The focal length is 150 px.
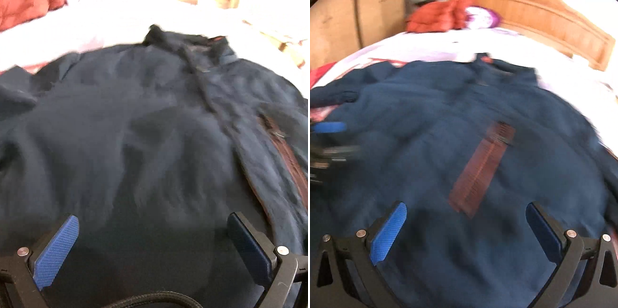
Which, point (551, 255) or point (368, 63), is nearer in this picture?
point (551, 255)

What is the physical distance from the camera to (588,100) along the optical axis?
1.297ft

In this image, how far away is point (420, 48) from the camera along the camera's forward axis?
548mm

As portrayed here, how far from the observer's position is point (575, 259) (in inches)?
1.50

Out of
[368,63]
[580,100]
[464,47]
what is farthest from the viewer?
[464,47]

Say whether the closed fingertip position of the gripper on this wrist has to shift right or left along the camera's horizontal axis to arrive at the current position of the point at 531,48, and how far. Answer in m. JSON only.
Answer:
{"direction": "right", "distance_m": 0.442}

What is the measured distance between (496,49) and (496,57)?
0.492 feet

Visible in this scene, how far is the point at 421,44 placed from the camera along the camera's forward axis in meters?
0.596

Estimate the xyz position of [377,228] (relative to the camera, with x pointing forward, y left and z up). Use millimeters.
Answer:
(66, 50, -42)

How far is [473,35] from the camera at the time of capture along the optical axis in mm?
793

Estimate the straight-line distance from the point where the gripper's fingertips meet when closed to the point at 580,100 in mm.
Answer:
521

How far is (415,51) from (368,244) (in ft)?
2.261

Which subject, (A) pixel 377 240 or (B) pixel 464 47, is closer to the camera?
(A) pixel 377 240

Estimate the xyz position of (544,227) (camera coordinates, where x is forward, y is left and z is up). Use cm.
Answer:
(7.3, -5.0, -4.5)

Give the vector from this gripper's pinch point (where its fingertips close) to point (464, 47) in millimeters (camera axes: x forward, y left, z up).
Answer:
(437, 6, 550)

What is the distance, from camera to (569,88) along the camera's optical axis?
41.5 cm

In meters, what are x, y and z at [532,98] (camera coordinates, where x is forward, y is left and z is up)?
(0.237, -0.124, 0.104)

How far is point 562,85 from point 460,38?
64.4 centimetres

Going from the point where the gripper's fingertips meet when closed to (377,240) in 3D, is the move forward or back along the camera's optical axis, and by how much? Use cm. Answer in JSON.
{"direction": "back", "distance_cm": 6.9}

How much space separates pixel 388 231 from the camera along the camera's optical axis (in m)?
0.074

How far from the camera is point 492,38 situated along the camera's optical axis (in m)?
0.783

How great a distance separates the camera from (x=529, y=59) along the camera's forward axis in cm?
54.7

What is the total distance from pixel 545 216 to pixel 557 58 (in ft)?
3.952

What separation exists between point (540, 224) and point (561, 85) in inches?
21.52

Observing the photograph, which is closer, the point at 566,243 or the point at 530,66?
the point at 566,243

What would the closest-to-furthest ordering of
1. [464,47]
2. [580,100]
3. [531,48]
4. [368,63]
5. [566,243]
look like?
[566,243] → [580,100] → [368,63] → [464,47] → [531,48]

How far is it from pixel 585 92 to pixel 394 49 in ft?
3.095
